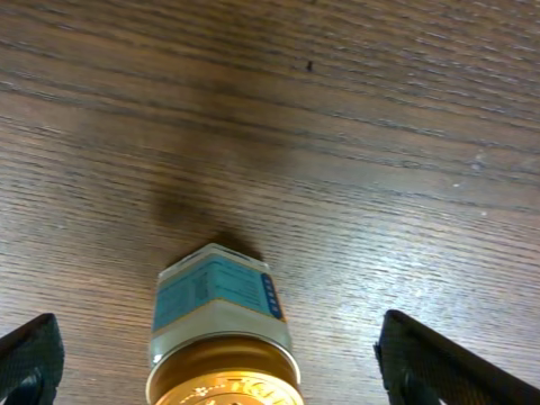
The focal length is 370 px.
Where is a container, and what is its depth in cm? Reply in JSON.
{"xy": [224, 363], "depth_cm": 8.4}
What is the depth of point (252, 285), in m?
0.11
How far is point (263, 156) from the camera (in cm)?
11.7
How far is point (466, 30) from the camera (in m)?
0.11
